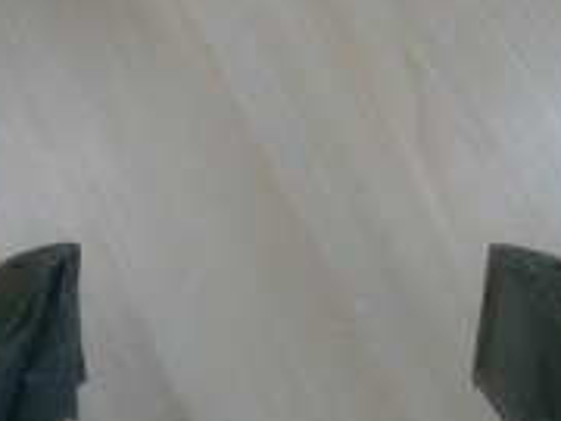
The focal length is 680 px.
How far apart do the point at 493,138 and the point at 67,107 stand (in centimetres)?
14.4

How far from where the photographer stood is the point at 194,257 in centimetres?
17.9

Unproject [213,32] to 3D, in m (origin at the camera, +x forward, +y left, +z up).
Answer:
(0.210, 0.021, 0.055)

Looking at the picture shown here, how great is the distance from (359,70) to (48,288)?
164 millimetres

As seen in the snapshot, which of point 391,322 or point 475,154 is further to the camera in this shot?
point 475,154

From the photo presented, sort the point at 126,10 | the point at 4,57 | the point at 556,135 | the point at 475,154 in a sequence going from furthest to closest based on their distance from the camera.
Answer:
the point at 556,135 > the point at 475,154 > the point at 126,10 > the point at 4,57

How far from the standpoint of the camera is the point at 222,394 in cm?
16.8

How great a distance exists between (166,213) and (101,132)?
0.029 m

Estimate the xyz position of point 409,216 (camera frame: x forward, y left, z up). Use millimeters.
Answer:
(213, -39, -2)

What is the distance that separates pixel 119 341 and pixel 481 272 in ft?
0.378

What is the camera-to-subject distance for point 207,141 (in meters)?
0.194

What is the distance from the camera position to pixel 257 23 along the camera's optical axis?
218mm

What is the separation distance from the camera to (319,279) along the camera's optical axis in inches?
7.55

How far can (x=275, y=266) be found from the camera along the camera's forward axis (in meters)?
0.187

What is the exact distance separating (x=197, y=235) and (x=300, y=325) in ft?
0.121

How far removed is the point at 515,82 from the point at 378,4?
0.059 m

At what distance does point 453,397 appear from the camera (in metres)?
0.194

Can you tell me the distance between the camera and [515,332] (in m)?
0.096

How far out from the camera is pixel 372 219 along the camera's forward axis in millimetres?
207

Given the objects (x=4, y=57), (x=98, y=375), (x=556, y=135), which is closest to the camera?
(x=98, y=375)

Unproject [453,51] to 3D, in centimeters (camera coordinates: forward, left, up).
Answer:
(25.0, -6.1, 5.6)

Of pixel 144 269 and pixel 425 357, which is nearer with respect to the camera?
pixel 144 269

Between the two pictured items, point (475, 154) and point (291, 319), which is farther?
point (475, 154)
